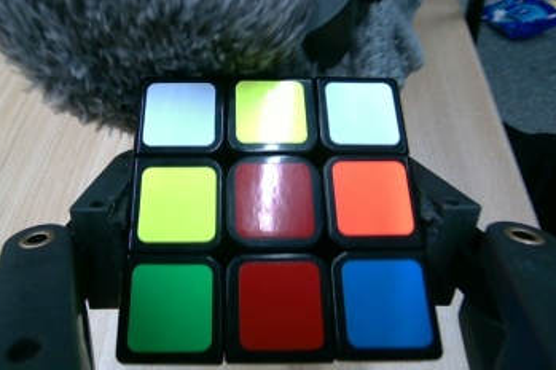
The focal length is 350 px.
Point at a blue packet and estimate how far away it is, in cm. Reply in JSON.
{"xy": [528, 11], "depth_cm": 117.0}
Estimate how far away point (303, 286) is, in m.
0.069
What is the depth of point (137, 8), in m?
0.082
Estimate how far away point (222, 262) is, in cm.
7.2
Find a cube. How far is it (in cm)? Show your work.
Location: (273, 219)
Edges: (228, 201), (321, 201)
Apparent size = 321 − 228 = 93 px
Actual size ≈ 2.0 cm
Depth = focal length × actual size ÷ apparent size = 350 × 2.0 ÷ 93 = 7.5 cm
